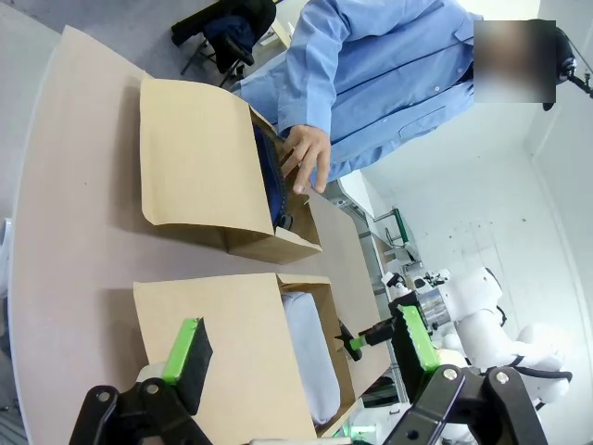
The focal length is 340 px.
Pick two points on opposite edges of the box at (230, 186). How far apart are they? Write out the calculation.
Physical span: about 24.3 cm
Endpoints: (229, 251), (232, 94)
Apparent span = sqrt((232 - 229)^2 + (251 - 94)^2) = 157 px
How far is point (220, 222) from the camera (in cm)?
38.6
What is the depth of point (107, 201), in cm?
32.4
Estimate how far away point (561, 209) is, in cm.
271.1
